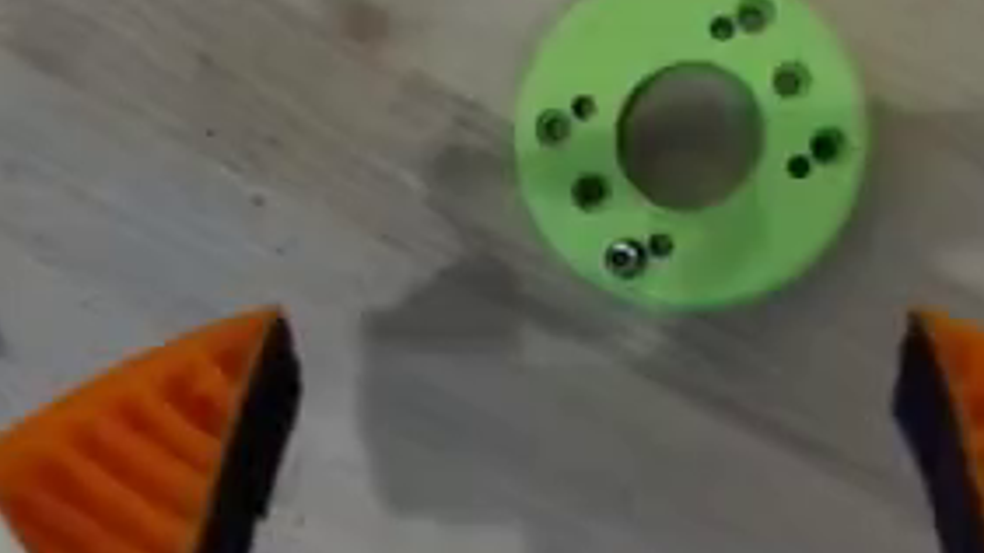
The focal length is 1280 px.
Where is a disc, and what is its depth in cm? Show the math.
Location: (688, 134)
Edges: (516, 138), (866, 138)
Size in pixels = 866 - 516 = 350 px
Actual size ≈ 9.0 cm
Distance from the camera = focal length * actual size / size in pixels = 1280 * 9.0 / 350 = 32.9 cm
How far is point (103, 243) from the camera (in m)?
0.350
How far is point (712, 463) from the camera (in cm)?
35.2
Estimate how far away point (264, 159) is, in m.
0.349
